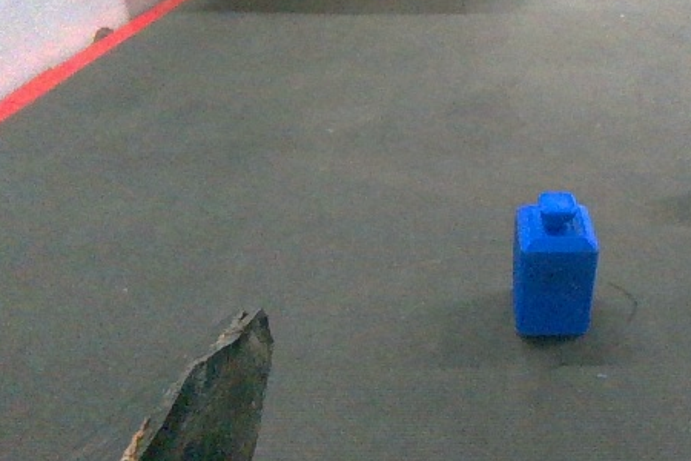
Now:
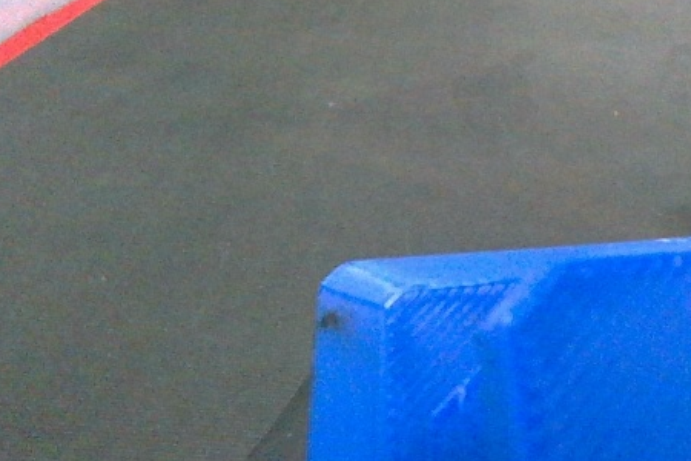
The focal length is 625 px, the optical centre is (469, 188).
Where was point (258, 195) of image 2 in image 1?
[267, 211]
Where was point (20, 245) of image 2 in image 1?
[43, 265]
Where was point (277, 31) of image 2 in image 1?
[273, 71]
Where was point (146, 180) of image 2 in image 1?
[159, 204]
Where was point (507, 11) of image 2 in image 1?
[489, 44]
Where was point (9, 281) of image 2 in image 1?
[35, 297]
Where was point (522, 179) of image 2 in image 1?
[515, 184]
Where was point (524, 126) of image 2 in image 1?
[513, 140]
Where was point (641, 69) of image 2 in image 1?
[618, 87]
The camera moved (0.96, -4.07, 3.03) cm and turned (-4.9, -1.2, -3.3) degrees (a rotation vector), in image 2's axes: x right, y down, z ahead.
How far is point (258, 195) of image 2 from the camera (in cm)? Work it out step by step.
Match in image 1: (267, 211)
Lens distortion: small
With the camera's turn undone = (267, 211) rotated by (4.9, 1.2, 3.3) degrees = (282, 146)
Disparity in y = 146 - 195 = -49 px
Pixels from centre = 146 - 188 = -42 px
Depth = (focal length · move down - pixels from centre · move ahead) / disparity = (625 · (-4.07) - (-42) · 3.03) / (-49) = (-2543.75 - (-127.26)) / (-49) = -2416.49 / (-49) = 49.3 cm
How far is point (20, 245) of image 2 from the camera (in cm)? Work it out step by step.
Match in image 1: (43, 265)
Lens distortion: small
With the camera's turn undone = (43, 265) rotated by (4.9, 1.2, 3.3) degrees = (62, 187)
Disparity in y = 187 - 245 = -58 px
Pixels from centre = 187 - 188 = -1 px
Depth = (focal length · move down - pixels from centre · move ahead) / disparity = (625 · (-4.07) - (-1) · 3.03) / (-58) = (-2543.75 - (-3.03)) / (-58) = -2540.72 / (-58) = 43.8 cm
